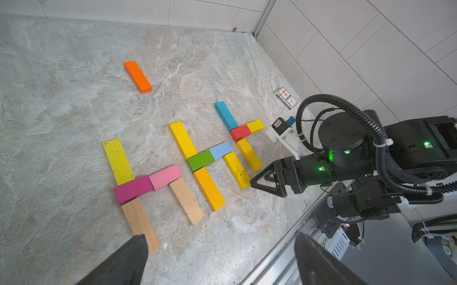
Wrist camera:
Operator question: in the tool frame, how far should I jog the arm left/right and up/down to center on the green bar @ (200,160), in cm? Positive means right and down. (-4.8, 9.8)
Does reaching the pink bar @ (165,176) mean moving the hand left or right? left
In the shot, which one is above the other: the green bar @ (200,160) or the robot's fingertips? the green bar @ (200,160)
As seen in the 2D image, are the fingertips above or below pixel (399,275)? above
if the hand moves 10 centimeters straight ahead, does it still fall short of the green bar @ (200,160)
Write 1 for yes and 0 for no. 1
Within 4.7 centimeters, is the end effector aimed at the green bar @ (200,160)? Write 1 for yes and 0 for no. 0
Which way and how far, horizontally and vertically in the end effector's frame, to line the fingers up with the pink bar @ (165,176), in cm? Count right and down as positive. (-11.3, 10.2)
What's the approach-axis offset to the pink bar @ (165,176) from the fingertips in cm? 20.1
